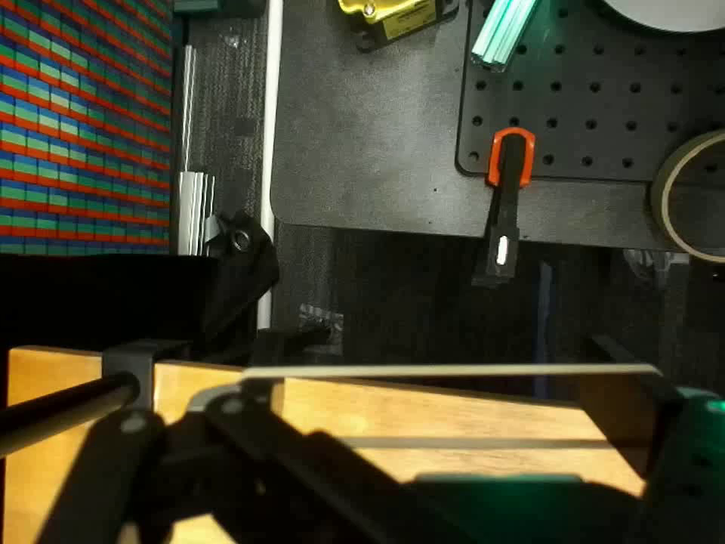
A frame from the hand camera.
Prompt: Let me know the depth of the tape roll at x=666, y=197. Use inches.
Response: 18.0 inches

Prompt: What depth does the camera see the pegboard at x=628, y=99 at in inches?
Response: 18.6 inches

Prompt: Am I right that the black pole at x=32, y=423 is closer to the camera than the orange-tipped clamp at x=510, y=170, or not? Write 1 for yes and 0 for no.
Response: 1

